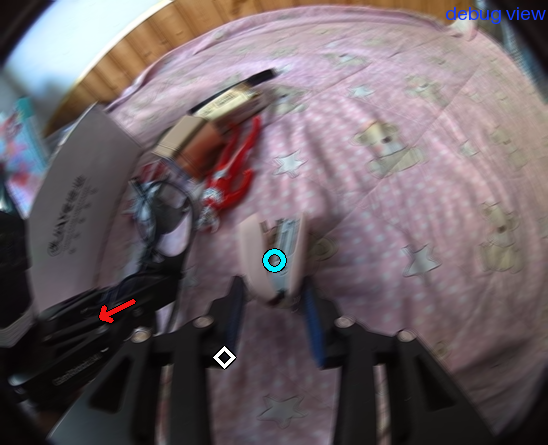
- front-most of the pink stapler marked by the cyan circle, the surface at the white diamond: the surface at the white diamond
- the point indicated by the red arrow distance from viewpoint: 8 cm
